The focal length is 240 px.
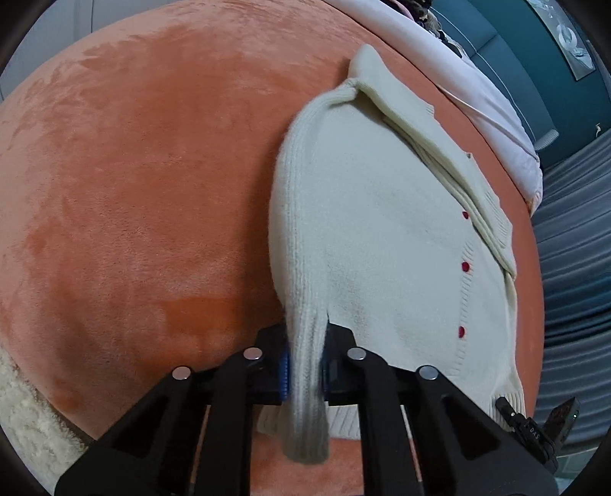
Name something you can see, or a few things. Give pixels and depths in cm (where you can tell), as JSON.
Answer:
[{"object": "orange plush blanket", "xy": [134, 191], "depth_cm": 10.3}, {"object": "teal wall", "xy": [554, 76]}]

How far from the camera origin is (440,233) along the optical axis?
0.215 m

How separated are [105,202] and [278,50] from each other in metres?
0.263

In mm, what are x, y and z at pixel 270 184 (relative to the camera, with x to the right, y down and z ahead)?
(-22, -42, 150)

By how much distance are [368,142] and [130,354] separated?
244 millimetres

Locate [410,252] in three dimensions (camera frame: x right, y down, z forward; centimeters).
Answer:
(8.9, 0.3, 18.3)

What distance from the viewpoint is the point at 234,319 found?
114 mm

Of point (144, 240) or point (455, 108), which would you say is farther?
point (455, 108)

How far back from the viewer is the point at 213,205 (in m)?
0.127

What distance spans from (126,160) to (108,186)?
0.020m

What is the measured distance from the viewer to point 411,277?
174 millimetres

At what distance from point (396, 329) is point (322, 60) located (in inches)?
13.45

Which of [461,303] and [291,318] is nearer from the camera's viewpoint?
[291,318]

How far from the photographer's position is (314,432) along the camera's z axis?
7.1 centimetres

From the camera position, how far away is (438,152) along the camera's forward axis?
0.242 metres

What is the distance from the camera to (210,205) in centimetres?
12.6

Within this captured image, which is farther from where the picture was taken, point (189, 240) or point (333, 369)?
point (189, 240)

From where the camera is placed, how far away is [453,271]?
210 mm
